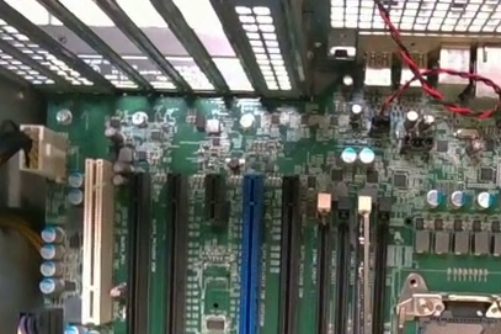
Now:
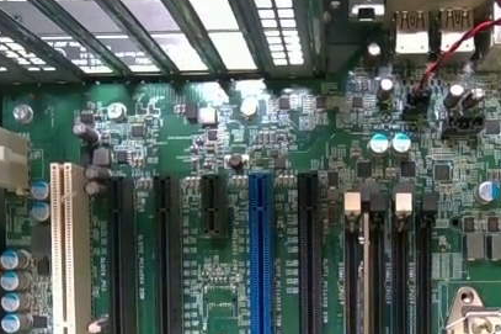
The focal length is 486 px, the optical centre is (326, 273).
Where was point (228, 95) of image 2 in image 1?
[230, 110]
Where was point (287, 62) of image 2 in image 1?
[278, 86]
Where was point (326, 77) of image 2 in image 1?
[311, 98]
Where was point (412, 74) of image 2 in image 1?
[379, 100]
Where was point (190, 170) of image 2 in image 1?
[197, 169]
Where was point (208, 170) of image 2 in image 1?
[211, 170]
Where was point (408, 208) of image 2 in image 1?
[368, 208]
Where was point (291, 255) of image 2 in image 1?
[275, 242]
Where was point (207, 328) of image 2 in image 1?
[204, 297]
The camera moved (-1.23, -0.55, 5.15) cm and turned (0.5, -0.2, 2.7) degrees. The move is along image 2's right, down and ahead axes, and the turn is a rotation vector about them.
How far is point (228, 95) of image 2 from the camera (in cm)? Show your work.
Match in image 1: (230, 110)
Lens distortion: small
With the camera's turn undone = (230, 110) rotated by (-0.5, 0.2, -2.7) degrees = (225, 119)
Parallax in y = 119 − 95 = 24 px
Pixels from centre = 119 − 273 = -154 px
Depth = (focal length × move down − pixels from centre × move ahead) / parallax = (486 × (-0.55) − (-154) × 5.15) / 24 = (-267.3 − (-793.1)) / 24 = 525.8 / 24 = 21.9 cm
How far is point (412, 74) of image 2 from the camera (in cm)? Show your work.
Match in image 1: (379, 100)
Lens distortion: small
With the camera's turn undone = (379, 100) rotated by (-0.5, 0.2, -2.7) degrees = (372, 102)
Parallax in x = 372 − 412 = -40 px
Pixels from centre = 372 − 326 = 46 px
Depth = (focal length × move right − pixels from centre × move ahead) / parallax = (486 × (-1.23) − 46 × 5.15) / (-40) = (-597.78 − 236.9) / (-40) = -834.68 / (-40) = 20.9 cm
